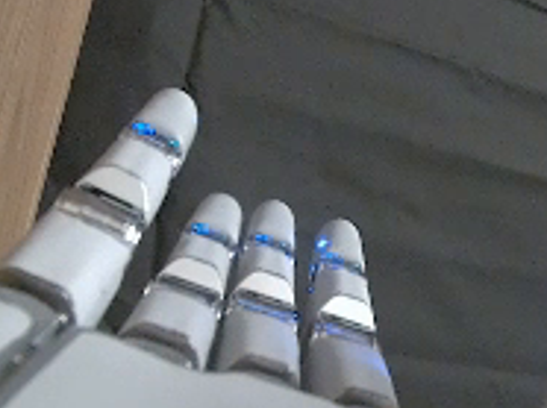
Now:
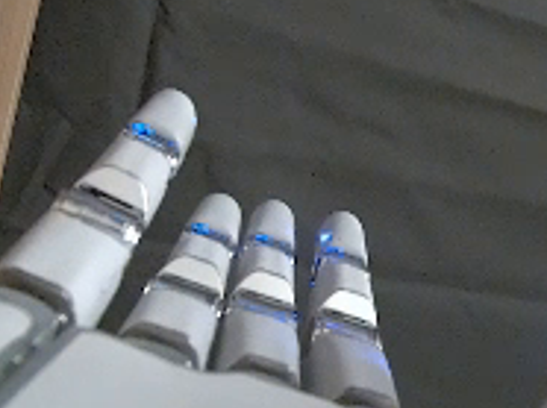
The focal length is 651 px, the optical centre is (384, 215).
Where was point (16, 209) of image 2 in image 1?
hidden
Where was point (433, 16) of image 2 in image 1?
[458, 91]
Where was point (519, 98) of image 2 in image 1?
[545, 173]
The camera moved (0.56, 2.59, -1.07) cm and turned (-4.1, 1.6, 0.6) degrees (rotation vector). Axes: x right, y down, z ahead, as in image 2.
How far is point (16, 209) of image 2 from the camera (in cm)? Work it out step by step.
In image 1: hidden, so can't triangulate
Depth by eye ≈ 55.6 cm
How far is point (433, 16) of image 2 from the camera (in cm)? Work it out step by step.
In image 1: (458, 91)
Lens distortion: small, but non-square pixels can throw off triangulation
Depth by eye ≈ 69.4 cm
